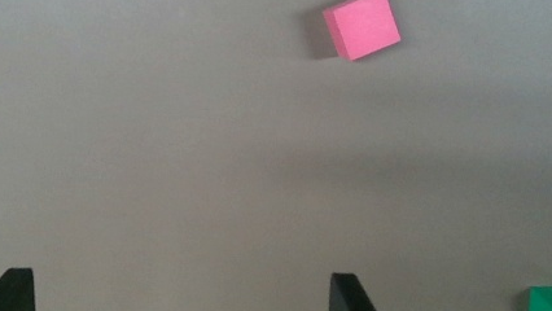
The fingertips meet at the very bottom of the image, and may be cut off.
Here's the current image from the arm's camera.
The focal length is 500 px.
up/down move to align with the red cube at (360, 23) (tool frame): 12.4cm up
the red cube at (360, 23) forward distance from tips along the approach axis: 39.7cm
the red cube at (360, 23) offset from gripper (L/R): 17.0cm to the right
